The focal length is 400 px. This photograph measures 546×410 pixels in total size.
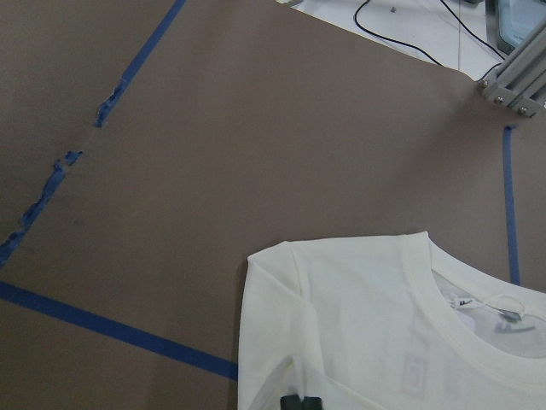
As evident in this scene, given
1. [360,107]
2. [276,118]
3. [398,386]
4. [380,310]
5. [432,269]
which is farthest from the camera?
[360,107]

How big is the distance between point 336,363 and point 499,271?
188mm

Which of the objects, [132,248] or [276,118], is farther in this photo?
[276,118]

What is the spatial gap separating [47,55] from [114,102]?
0.079 metres

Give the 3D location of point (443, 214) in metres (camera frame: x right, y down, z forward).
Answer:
(0.162, 0.007, 0.380)

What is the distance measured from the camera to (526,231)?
39.5 cm

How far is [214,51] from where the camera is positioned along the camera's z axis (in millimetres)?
411

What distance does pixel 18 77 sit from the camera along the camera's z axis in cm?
34.0

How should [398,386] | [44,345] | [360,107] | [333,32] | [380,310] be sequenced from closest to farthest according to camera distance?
[44,345] < [398,386] < [380,310] < [360,107] < [333,32]

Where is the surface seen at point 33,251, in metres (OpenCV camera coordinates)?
(-0.166, 0.031, 0.275)

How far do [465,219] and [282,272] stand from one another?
19.8cm

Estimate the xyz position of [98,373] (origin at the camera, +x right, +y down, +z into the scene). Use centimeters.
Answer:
(-11.0, 10.4, 24.8)

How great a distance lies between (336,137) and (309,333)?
0.199 meters

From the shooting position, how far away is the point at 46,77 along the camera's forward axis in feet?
1.139

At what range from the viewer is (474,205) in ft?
1.295

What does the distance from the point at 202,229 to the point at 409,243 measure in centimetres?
18.2

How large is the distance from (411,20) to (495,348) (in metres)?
0.604

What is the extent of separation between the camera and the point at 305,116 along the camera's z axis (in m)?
0.399

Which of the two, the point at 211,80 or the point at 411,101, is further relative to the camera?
the point at 411,101

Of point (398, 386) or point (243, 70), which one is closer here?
point (398, 386)

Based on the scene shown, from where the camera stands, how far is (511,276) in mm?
364

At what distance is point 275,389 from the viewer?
0.254 m

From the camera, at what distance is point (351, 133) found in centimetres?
40.2
